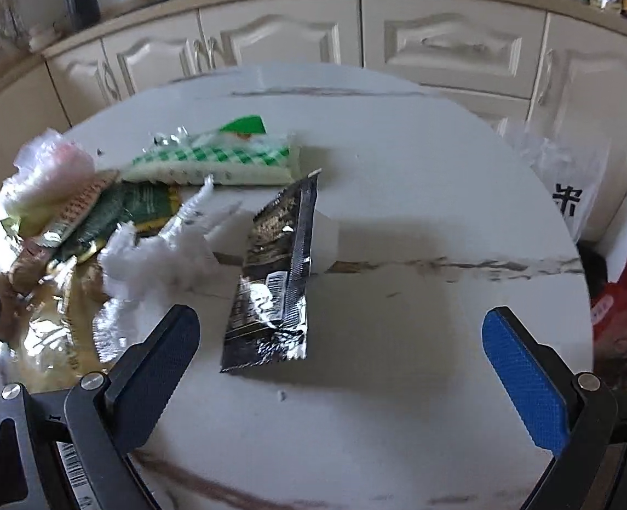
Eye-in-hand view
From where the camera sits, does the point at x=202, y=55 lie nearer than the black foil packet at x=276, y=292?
no
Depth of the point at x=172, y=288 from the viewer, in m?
0.170 meters
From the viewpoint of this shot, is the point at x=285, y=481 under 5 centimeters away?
no
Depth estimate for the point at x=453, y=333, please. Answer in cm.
13.8 centimeters
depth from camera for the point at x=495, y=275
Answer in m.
0.152 meters
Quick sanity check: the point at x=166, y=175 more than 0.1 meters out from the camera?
yes
